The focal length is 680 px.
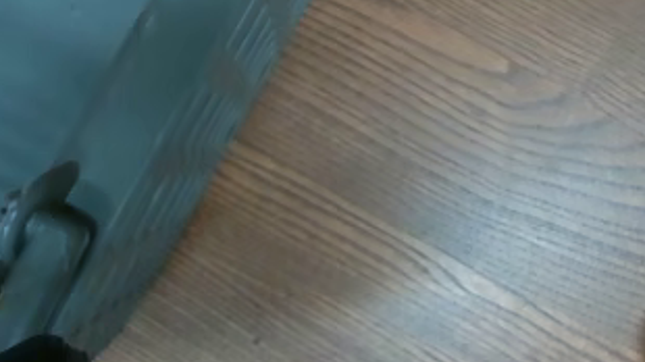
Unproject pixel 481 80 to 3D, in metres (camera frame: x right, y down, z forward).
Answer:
(0.098, -0.062, 0.405)

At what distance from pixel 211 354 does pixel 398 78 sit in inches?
7.76

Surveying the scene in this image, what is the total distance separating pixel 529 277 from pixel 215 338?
18.9 cm

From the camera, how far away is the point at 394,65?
409 mm

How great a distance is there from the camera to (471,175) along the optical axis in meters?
0.404

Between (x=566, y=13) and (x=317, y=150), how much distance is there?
0.177 meters

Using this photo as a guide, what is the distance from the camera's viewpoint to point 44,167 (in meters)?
0.402

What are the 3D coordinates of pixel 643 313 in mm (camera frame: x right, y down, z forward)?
(195, 81, 395)

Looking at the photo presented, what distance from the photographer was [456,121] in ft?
1.331

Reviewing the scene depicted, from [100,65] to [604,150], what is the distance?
30.4 cm

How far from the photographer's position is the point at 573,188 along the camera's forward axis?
0.400 meters

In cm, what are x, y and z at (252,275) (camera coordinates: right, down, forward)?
(-3.9, 5.5, 41.1)

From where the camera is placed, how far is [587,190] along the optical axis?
1.309ft

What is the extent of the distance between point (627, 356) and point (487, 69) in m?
0.194

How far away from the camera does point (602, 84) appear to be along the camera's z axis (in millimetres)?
400

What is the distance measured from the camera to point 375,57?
0.409 metres

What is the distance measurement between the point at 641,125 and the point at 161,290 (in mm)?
307

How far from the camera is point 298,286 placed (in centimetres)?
40.9
